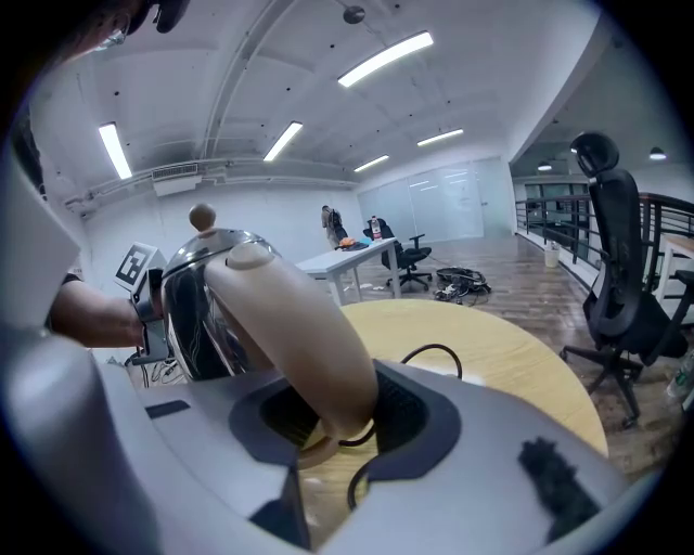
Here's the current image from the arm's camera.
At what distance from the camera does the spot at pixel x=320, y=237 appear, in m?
about 5.115 metres

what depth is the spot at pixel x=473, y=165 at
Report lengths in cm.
about 370.3 centimetres

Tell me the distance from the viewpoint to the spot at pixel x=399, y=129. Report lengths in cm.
about 379.0 centimetres

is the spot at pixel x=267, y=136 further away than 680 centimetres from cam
no

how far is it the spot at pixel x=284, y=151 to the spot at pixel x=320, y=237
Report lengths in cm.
about 285.5 centimetres

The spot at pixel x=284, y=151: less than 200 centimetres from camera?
no

